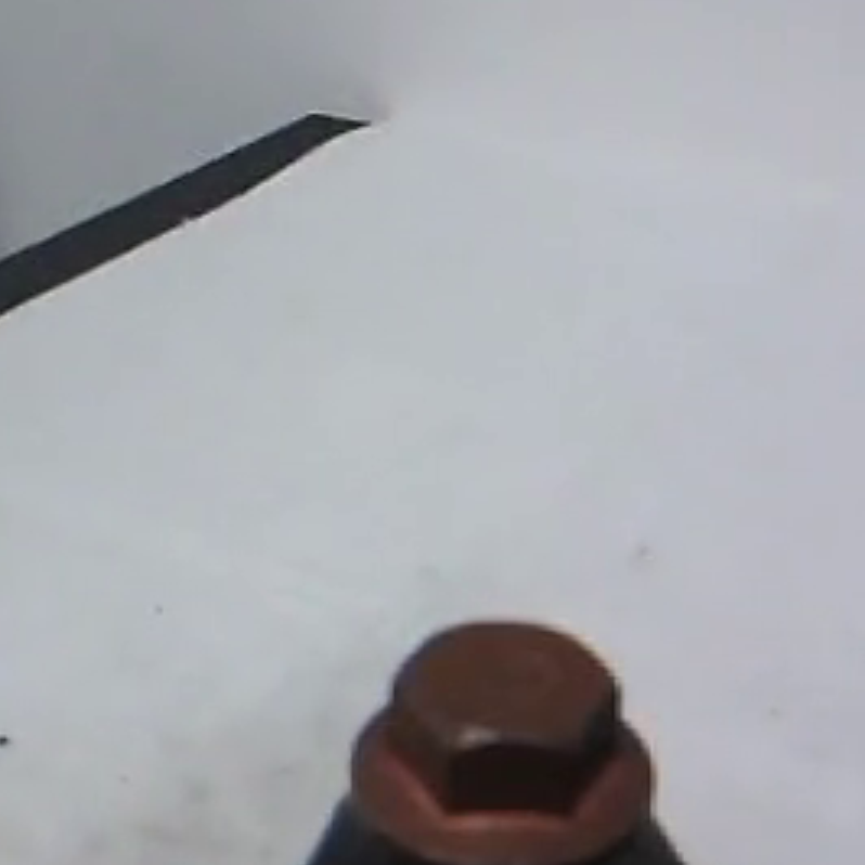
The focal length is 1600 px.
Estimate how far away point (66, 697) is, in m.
0.47
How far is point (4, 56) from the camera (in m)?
1.03
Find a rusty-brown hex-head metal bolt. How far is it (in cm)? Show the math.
Pixel: (499, 762)
Edges: (356, 749), (642, 749)
Size in pixels = 642 - 356 = 286 px
Real size ≈ 1.9 cm
Depth = focal length · real size / size in pixels = 1600 · 1.9 / 286 = 10.6 cm
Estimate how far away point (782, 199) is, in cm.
75.3
